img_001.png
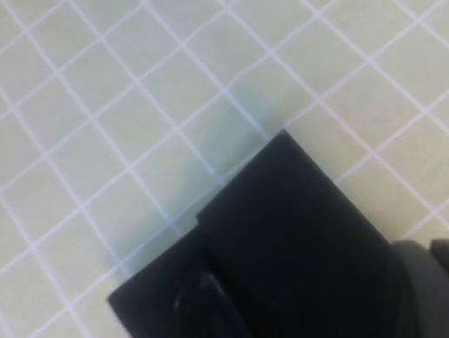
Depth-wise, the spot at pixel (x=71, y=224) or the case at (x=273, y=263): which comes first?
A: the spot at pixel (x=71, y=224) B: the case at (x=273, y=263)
B: the case at (x=273, y=263)
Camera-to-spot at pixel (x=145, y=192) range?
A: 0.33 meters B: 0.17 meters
A: 0.33 meters
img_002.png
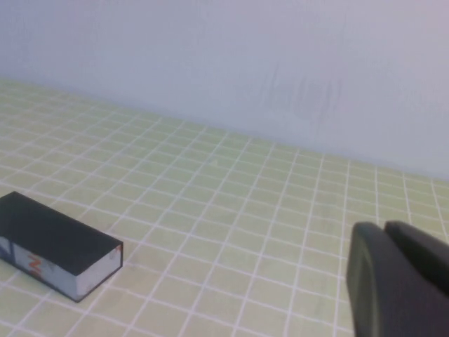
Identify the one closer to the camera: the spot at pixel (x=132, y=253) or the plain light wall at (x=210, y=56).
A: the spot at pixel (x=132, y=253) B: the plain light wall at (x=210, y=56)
A: the spot at pixel (x=132, y=253)
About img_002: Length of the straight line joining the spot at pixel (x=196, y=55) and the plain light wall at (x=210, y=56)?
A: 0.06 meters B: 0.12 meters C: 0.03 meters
C: 0.03 meters
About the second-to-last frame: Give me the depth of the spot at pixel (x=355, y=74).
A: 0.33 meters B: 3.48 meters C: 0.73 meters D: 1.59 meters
A: 0.33 meters
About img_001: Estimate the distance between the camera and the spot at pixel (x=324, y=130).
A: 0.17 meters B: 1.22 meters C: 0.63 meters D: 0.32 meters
D: 0.32 meters
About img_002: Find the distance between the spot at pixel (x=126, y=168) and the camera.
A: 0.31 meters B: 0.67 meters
B: 0.67 meters
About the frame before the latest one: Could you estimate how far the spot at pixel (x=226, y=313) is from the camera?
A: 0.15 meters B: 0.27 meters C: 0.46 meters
B: 0.27 meters
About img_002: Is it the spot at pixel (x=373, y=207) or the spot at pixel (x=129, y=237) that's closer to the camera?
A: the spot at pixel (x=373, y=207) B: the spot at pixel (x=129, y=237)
B: the spot at pixel (x=129, y=237)
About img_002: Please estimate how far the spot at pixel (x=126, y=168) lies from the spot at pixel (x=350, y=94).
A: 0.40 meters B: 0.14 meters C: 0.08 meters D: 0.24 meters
A: 0.40 meters
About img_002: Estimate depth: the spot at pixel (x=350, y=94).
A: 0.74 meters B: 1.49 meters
A: 0.74 meters
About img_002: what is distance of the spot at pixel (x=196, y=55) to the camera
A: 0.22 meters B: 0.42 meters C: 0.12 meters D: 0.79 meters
D: 0.79 meters
